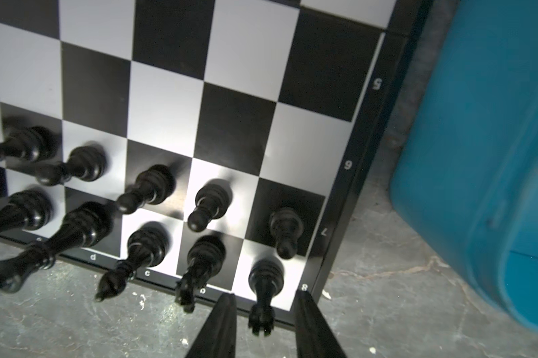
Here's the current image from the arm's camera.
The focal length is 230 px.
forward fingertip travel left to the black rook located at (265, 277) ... 14 millimetres
